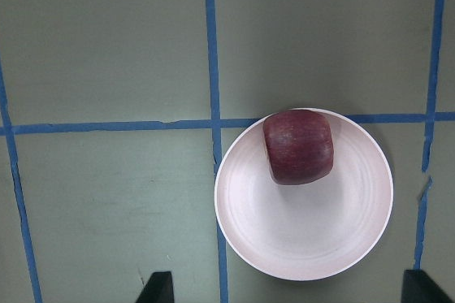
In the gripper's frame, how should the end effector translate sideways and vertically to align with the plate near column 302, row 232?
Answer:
1.3 inches right / 2.9 inches down
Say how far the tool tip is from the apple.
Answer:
8.6 inches
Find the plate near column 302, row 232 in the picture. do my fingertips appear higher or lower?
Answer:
lower
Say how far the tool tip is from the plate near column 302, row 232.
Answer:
11.8 inches
